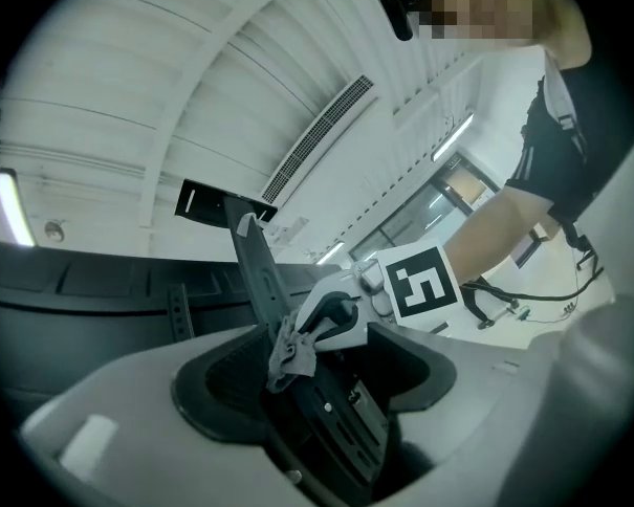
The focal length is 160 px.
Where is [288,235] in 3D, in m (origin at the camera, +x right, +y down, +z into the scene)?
(-0.444, -0.288, 2.453)

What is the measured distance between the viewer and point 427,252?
0.126m

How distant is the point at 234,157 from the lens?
1.158 m

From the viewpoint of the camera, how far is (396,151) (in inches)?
83.78

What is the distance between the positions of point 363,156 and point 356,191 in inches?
42.45

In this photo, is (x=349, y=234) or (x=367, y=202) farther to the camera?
(x=349, y=234)

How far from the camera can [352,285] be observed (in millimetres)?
186

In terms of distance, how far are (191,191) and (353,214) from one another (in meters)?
3.146

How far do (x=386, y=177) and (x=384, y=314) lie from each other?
313.6 cm

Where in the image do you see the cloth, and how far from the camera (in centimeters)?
(288, 352), 16.2 centimeters

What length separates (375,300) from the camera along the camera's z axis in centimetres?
16.1

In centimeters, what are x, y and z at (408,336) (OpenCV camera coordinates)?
(4.2, 3.9, 6.3)

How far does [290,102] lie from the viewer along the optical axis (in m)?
0.985

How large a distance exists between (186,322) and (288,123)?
157.0cm

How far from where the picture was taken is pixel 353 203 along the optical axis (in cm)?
284.8

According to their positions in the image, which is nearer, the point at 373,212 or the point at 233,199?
the point at 233,199

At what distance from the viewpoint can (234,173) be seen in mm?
1281

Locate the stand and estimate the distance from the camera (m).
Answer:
(256, 267), 0.257 m

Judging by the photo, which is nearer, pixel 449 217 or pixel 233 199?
pixel 233 199
